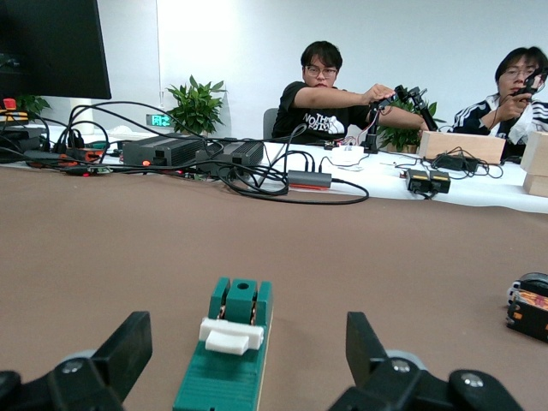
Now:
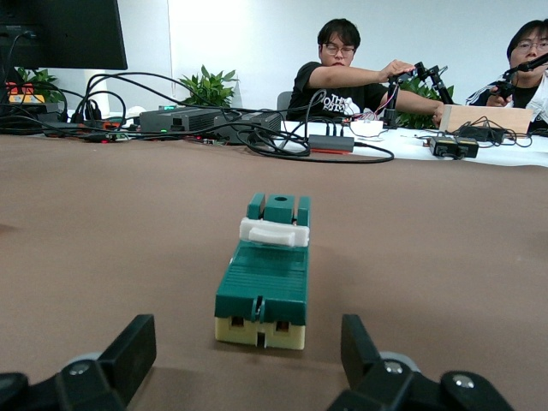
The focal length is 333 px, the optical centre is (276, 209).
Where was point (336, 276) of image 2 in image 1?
[293, 357]
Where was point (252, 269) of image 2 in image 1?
[208, 372]
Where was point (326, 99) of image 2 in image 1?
[311, 119]
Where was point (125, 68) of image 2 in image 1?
[109, 97]
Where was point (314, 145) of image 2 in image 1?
[293, 180]
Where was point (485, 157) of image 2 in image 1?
[457, 194]
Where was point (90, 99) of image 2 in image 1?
[73, 129]
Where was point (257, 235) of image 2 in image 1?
[213, 344]
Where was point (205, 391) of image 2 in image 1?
out of view
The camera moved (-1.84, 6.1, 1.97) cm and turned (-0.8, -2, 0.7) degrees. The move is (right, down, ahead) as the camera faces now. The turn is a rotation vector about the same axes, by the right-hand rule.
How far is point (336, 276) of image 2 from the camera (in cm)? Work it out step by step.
Same point in image 1: (293, 357)
Lens distortion: small
Corrected for the turn = (293, 357) rotated by (0.8, 2, -0.7) degrees = (306, 352)
Parallax in y = 352 − 276 = 76 px
Pixels from centre = 352 − 209 = 143 px
Depth = (focal length × move down − pixels from centre × move ahead) ÷ parallax = (333 × 6.1 − 143 × 1.97) ÷ 76 = (2031.3 − 281.71) ÷ 76 = 1749.59 ÷ 76 = 23.0 cm
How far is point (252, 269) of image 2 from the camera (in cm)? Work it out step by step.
Same point in image 1: (208, 372)
Lens distortion: small
Corrected for the turn = (208, 372) rotated by (0.8, 2, -0.7) degrees = (222, 366)
Parallax in y = 366 − 269 = 97 px
Pixels from centre = 366 − 209 = 157 px
Depth = (focal length × move down − pixels from centre × move ahead) ÷ parallax = (333 × 6.1 − 157 × 1.97) ÷ 97 = (2031.3 − 309.29) ÷ 97 = 1722.01 ÷ 97 = 17.8 cm
